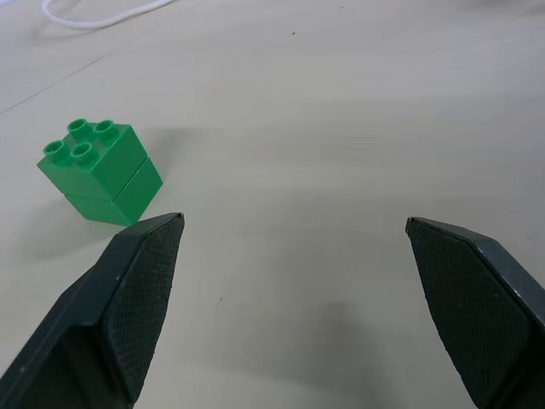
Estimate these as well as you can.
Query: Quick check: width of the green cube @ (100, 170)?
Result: around 0.052m
